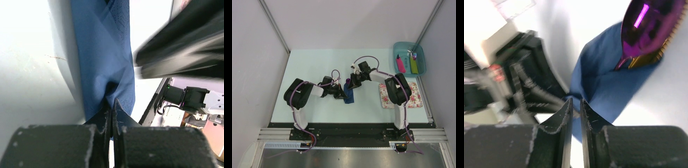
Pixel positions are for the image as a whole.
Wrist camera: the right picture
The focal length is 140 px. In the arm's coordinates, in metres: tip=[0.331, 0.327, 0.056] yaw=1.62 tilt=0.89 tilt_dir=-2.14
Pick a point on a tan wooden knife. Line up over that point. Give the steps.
Tan wooden knife: at (651, 59)
Where the gripper would land: (590, 93)
Error right in the image ≈ 0.056 m
Error up in the image ≈ 0.049 m
Image right, in the arm's axes = (cos(yaw), sin(yaw)) = (cos(1.62), sin(1.62)) = (-0.049, 0.999)
Image up, in the arm's axes = (-sin(yaw), cos(yaw)) = (-0.999, -0.049)
Move = error right × image right + error up × image up = 0.056 × (-0.049, 0.999) + 0.049 × (-0.999, -0.049) = (-0.052, 0.054) m
Target = tip + move = (0.331, 0.327) + (-0.052, 0.054) = (0.279, 0.381) m
Distance to move = √((-0.052)² + 0.054²) = 0.075 m
Lined up to begin with (within 0.02 m)? 0.075 ≥ 0.02, so no
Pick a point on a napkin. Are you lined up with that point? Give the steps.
Napkin: at (618, 87)
Where the gripper would land: (590, 93)
Error right in the image ≈ 0.031 m
Error up in the image ≈ 0.015 m
Image right, in the arm's axes = (cos(yaw), sin(yaw)) = (cos(1.62), sin(1.62)) = (-0.049, 0.999)
Image up, in the arm's axes = (-sin(yaw), cos(yaw)) = (-0.999, -0.049)
Move = error right × image right + error up × image up = 0.031 × (-0.049, 0.999) + 0.015 × (-0.999, -0.049) = (-0.017, 0.030) m
Target = tip + move = (0.331, 0.327) + (-0.017, 0.030) = (0.314, 0.357) m
Distance to move = √((-0.017)² + 0.030²) = 0.034 m
Lined up (within 0.02 m)? 0.034 ≥ 0.02, so no
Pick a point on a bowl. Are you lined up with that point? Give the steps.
Bowl: at (646, 24)
Where the gripper would land: (590, 93)
Error right in the image ≈ 0.053 m
Error up in the image ≈ 0.075 m
Image right, in the arm's axes = (cos(yaw), sin(yaw)) = (cos(1.62), sin(1.62)) = (-0.049, 0.999)
Image up, in the arm's axes = (-sin(yaw), cos(yaw)) = (-0.999, -0.049)
Move = error right × image right + error up × image up = 0.053 × (-0.049, 0.999) + 0.075 × (-0.999, -0.049) = (-0.078, 0.049) m
Target = tip + move = (0.331, 0.327) + (-0.078, 0.049) = (0.253, 0.376) m
Distance to move = √((-0.078)² + 0.049²) = 0.092 m
Lined up (within 0.02 m)? 0.092 ≥ 0.02, so no
